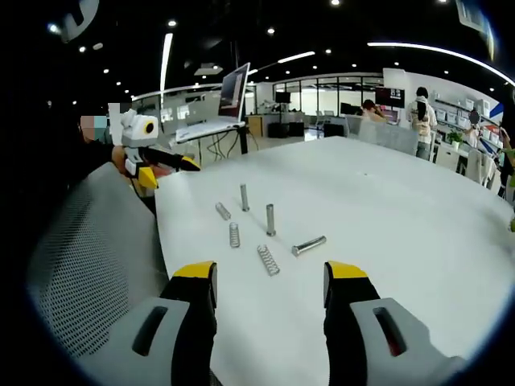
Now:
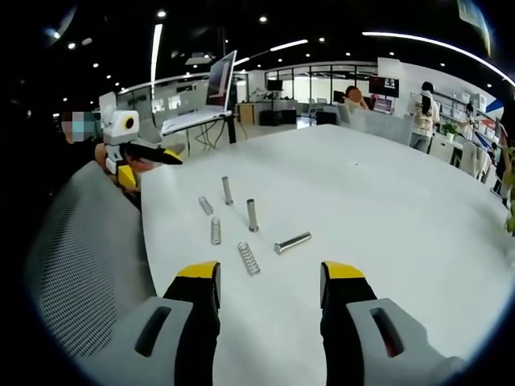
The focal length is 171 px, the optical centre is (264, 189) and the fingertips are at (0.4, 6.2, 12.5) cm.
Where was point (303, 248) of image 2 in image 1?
[318, 250]
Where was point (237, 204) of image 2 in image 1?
[253, 211]
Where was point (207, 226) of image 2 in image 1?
[225, 230]
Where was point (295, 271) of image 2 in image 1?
[312, 271]
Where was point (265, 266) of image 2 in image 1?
[284, 267]
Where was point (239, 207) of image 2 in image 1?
[255, 213]
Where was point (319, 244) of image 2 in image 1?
[333, 246]
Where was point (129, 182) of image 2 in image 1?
[150, 183]
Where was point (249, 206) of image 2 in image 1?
[269, 211]
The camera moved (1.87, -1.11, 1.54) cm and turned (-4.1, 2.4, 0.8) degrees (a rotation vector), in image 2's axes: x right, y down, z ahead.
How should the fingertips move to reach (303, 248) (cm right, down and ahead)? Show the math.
Match in image 1: (318, 250)
Lens distortion: too large to triangulate
Estimated depth ~ 23.9 cm
Right of the camera ~ 5.8 cm
Down from the camera ~ 8.7 cm
From the fingertips = (right, down, depth) - fingertips = (5.8, 8.7, 23.9) - (0.4, 6.2, 12.5) = (5.4, 2.5, 11.4) cm
Between the fingers? no
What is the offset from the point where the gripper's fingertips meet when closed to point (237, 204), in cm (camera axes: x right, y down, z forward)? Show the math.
Match in image 1: (253, 211)
Lens distortion: small
Without the rotation = (253, 211) rotated by (4.1, -2.4, -0.8) degrees = (246, 199)
Parallax in x = 246 - 237 = 9 px, too small to triangulate
Estimated depth ~ 34.5 cm
Right of the camera = (x - centre x) * depth / focal length = (237 - 264) * 34.5 / 171 = -5.4 cm
Down from the camera = (y - centre y) * depth / focal length = (204 - 189) * 34.5 / 171 = 3.0 cm
From the fingertips = (right, down, depth) - fingertips = (-5.4, 3.0, 34.5) - (0.4, 6.2, 12.5) = (-5.8, -3.2, 22.0) cm
Between the fingers? no
